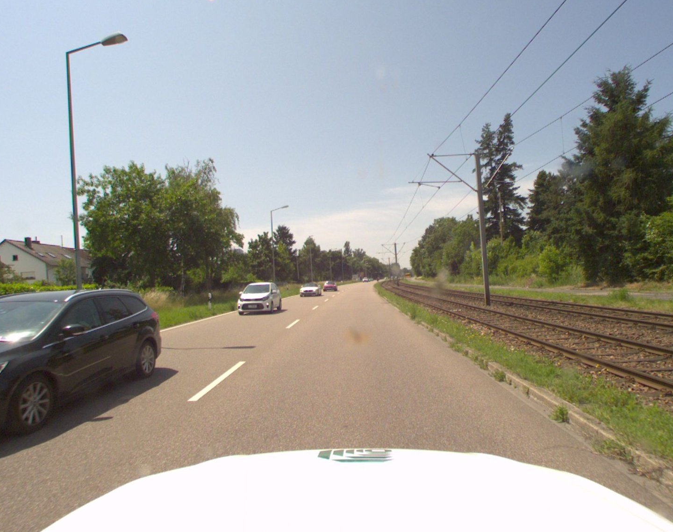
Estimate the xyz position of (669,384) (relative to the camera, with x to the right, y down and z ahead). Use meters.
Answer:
(4.05, 1.43, 5.37)

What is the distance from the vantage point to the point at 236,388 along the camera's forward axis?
20.7ft

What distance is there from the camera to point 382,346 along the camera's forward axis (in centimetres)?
978

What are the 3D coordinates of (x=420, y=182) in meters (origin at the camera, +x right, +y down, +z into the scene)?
(3.97, -3.86, 21.33)

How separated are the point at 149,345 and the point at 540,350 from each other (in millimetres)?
7083

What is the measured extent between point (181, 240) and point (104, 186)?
6742 millimetres

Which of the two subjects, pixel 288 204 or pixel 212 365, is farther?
pixel 288 204

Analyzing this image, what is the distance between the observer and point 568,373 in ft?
19.8

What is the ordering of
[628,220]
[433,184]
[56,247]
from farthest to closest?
[56,247] > [628,220] > [433,184]

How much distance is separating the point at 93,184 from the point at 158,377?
30.5 m

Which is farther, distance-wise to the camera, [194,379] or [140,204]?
[140,204]

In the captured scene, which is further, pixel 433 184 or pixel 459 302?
pixel 459 302

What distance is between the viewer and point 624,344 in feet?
28.3

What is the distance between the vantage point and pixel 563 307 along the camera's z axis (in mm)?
15601

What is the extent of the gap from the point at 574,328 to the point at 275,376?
765 cm

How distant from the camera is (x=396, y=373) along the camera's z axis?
700 cm

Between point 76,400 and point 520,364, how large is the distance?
6058 mm

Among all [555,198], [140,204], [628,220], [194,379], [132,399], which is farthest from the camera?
[555,198]

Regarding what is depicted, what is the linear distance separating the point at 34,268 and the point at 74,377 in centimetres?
7339

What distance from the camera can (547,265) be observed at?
40486 millimetres

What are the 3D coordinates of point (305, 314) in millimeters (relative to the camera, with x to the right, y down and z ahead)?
(-1282, 2047, 19124)

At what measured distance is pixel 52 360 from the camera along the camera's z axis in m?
5.48

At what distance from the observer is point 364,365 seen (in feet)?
25.3
